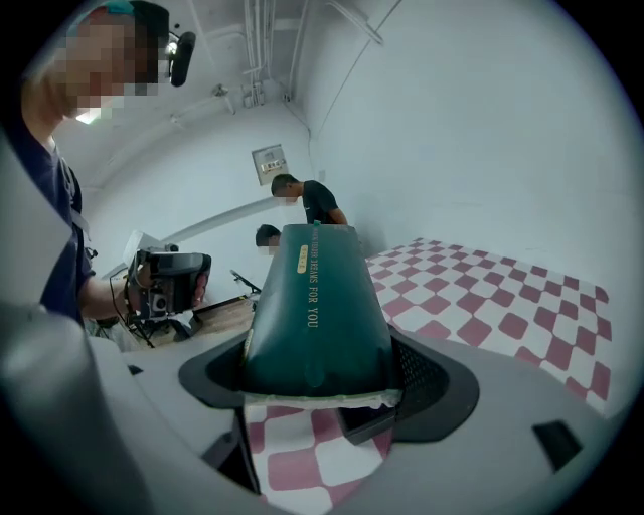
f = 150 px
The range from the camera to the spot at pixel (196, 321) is 1.9m.
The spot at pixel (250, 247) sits 2.3m from the camera.
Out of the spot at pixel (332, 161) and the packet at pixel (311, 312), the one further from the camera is the spot at pixel (332, 161).
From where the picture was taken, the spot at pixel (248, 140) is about 1.8m away.
